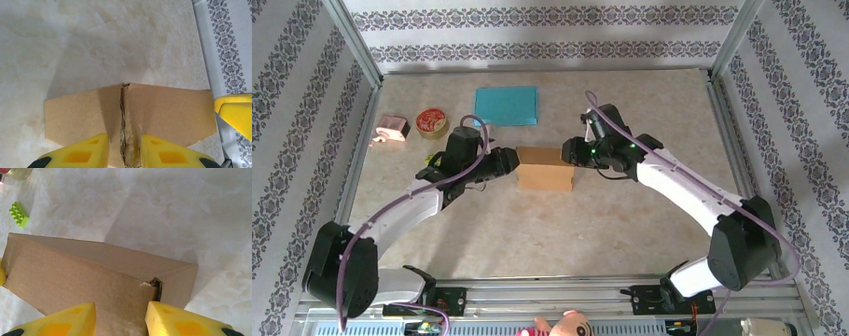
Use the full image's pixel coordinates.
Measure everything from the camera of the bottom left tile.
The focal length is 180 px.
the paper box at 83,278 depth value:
11.5 cm
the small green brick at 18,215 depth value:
40.7 cm
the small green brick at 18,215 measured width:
3.4 cm
